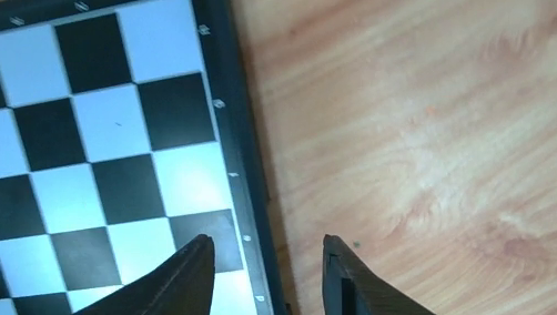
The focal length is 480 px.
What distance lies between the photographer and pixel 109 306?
0.286 ft

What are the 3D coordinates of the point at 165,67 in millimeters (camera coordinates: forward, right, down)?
(213, -49, -39)

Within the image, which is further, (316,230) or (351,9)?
(316,230)

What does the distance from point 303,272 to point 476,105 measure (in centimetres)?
11.5

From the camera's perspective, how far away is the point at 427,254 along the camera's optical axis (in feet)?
0.761

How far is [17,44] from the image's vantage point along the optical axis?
0.720ft

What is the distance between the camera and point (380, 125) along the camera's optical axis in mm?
222

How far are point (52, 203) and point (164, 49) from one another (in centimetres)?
9.5

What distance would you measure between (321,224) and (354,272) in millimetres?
129

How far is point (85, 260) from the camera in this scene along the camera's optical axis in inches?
9.32

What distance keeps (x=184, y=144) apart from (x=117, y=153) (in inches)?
1.30

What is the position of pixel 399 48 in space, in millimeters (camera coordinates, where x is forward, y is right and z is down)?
(214, 54, -48)

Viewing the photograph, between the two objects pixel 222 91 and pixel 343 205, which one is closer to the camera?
pixel 222 91

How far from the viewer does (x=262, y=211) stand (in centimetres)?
22.2

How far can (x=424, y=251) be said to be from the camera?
0.760 feet

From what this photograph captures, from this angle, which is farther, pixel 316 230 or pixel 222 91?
pixel 316 230

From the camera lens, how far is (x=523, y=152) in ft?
0.710

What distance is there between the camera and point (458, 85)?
214 millimetres

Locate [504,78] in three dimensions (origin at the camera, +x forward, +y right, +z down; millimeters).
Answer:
(211, 100, -35)

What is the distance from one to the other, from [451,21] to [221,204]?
0.429 feet

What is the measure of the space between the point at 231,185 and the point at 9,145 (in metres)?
0.109
